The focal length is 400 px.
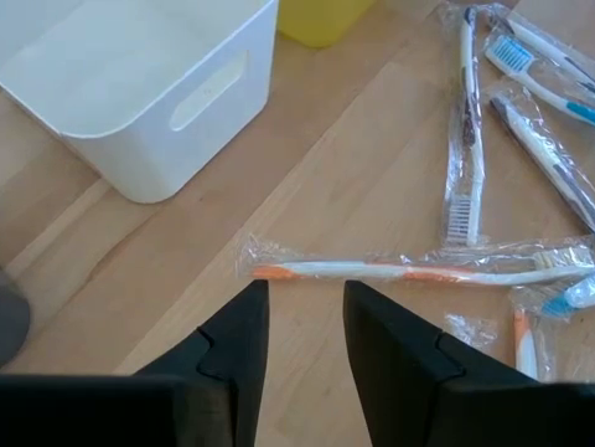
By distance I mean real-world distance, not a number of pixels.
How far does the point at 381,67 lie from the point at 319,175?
0.10 metres

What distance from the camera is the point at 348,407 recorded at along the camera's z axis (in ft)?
0.65

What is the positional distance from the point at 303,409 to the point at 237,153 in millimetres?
155

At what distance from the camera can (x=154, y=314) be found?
0.698ft

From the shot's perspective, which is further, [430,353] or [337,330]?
[337,330]

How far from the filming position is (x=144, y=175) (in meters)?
0.21

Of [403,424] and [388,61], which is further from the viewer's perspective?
[388,61]

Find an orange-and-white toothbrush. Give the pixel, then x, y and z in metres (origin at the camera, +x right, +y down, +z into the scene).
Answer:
(412, 268), at (0.061, 0.024, 0.221)

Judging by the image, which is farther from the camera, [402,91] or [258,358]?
[402,91]

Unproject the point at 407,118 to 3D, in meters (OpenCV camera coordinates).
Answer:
(0.072, -0.069, 0.271)

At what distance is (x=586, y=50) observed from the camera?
0.984 ft

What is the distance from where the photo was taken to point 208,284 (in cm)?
22.1

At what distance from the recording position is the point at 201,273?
0.733 ft

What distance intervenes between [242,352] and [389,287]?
16.8cm

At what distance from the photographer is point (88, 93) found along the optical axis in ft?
0.88

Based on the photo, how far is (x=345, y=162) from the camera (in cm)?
25.6

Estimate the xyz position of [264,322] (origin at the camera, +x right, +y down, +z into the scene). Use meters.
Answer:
(-0.007, 0.021, 0.086)

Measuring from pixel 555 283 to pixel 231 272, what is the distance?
0.569ft
